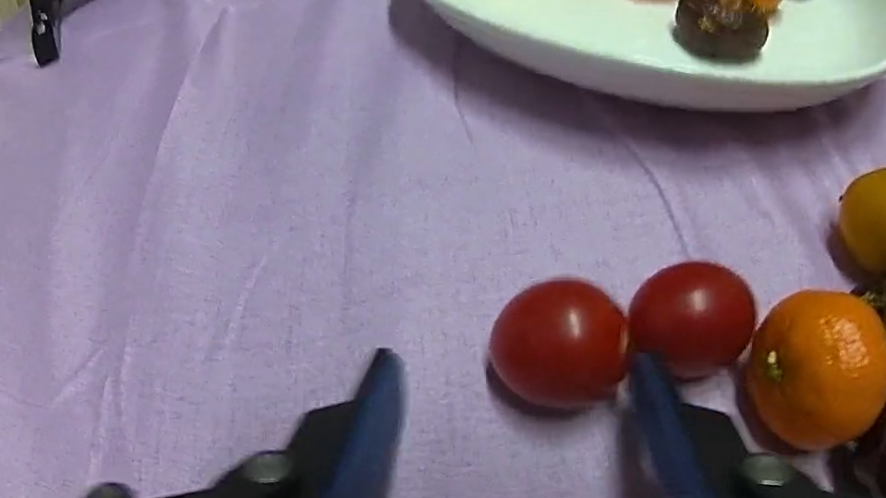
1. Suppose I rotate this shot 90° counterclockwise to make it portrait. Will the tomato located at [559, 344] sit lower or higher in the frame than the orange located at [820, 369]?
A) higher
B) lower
B) lower
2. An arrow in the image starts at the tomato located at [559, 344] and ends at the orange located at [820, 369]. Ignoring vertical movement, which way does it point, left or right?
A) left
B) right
B) right
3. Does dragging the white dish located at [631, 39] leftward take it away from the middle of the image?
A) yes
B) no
B) no
